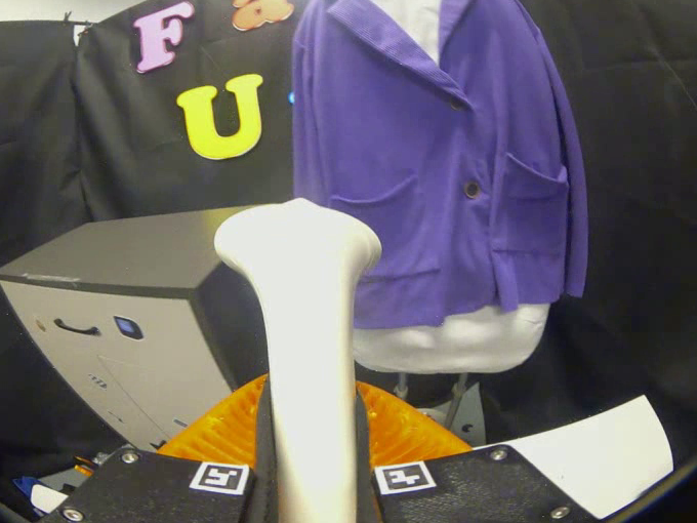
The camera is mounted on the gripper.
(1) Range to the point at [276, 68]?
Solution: 89.7 cm from the camera.
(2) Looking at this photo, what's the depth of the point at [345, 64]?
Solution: It's about 38.2 cm away.
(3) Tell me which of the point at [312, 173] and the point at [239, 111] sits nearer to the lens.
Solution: The point at [312, 173] sits closer.
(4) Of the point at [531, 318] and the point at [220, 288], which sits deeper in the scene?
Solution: The point at [531, 318], I'd say.
